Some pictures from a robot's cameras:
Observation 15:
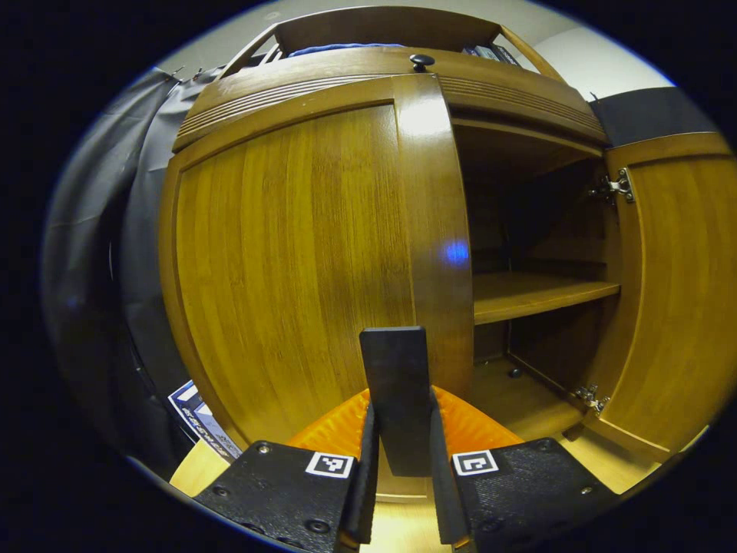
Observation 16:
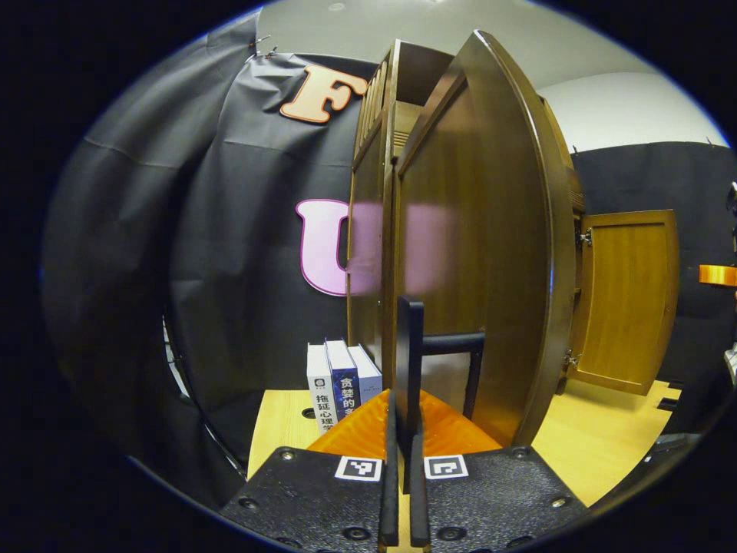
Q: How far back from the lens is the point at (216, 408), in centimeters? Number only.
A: 41.6
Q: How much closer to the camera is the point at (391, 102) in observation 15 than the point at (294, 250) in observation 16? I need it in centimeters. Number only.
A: 41.3
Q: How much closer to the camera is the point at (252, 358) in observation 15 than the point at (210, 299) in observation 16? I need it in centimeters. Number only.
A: 28.6
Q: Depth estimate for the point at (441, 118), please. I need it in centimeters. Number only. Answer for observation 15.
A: 11.7
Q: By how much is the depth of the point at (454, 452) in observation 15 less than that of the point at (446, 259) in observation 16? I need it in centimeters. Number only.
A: 10.0
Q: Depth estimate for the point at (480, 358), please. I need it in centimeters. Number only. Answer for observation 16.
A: 11.0
